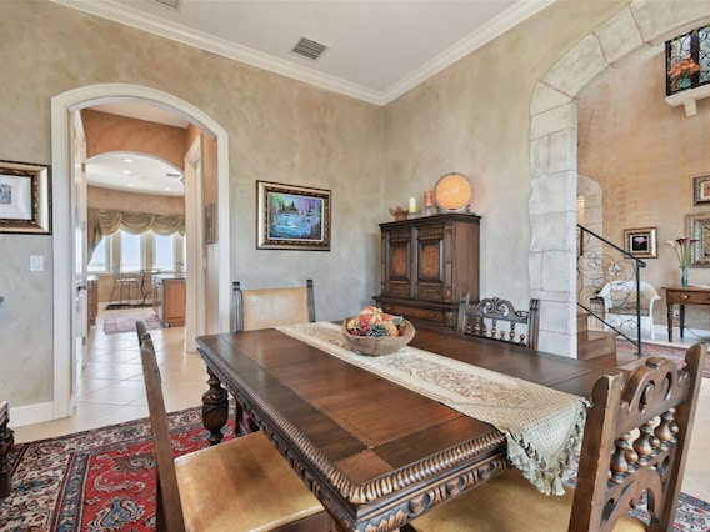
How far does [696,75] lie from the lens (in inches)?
194

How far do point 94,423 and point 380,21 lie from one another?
3.80m

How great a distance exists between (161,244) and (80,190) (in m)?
7.20

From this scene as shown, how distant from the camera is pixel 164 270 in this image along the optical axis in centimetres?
1055

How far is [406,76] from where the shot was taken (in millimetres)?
3785

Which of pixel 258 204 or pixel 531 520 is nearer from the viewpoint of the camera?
pixel 531 520

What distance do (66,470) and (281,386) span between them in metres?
1.69

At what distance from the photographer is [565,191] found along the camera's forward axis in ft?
8.18

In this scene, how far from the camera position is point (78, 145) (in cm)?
362

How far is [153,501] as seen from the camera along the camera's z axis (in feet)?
5.35

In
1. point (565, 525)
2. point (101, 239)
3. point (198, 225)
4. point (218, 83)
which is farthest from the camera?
point (101, 239)

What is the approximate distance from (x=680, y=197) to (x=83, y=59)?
7.62m

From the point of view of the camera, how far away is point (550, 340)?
2.58 metres

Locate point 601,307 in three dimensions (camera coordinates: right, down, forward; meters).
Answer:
(3.99, 0.68, 5.53)

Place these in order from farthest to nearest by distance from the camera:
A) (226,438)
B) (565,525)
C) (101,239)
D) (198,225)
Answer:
(101,239), (198,225), (226,438), (565,525)

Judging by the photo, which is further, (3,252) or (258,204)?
(258,204)

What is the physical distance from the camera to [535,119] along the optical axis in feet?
8.83

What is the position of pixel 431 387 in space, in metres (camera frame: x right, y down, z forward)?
(0.24, 0.38, 1.07)

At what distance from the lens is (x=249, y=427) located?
6.74 feet

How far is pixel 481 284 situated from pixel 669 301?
3793 mm

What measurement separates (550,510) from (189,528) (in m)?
0.97

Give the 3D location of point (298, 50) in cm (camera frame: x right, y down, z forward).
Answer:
(-54, -208, 333)

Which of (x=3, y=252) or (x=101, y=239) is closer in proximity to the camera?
(x=3, y=252)
